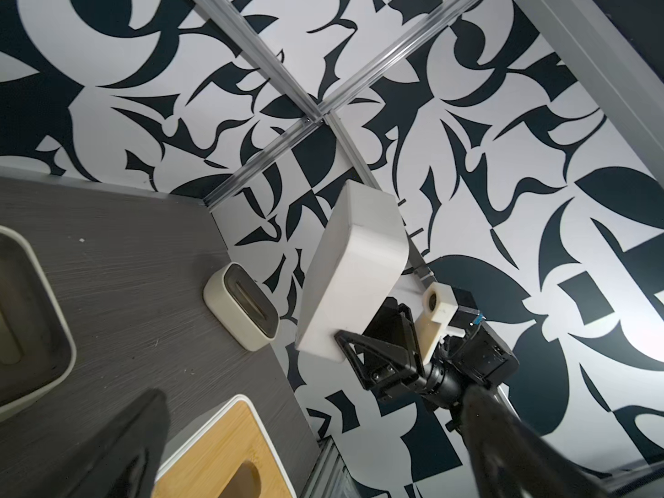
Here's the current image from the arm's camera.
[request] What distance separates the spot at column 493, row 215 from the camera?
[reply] That's 77 centimetres.
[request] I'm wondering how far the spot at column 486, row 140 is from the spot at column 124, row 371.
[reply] Somewhere around 87 centimetres.
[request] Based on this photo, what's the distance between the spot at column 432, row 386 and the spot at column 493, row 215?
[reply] 51 centimetres
